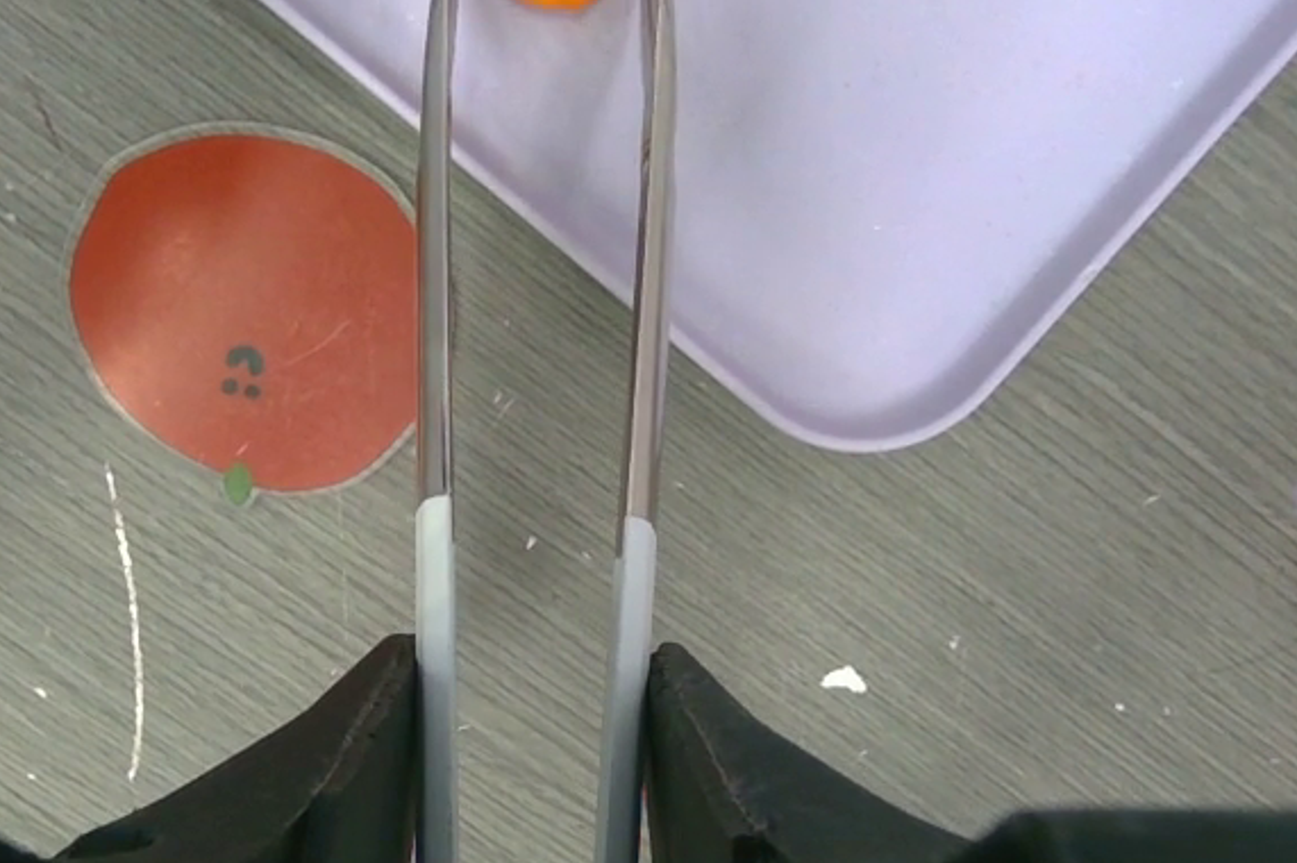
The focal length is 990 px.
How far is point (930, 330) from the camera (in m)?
0.218
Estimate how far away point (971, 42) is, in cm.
20.6
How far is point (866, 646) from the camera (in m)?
0.236
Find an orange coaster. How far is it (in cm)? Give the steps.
Pixel: (244, 253)
Opposite edges: (73, 313), (416, 313)
Apparent span = 416 − 73 = 343 px
Physical span ≈ 7.9 cm
Depth = focal length × physical span ÷ apparent span = 990 × 7.9 ÷ 343 = 22.8 cm
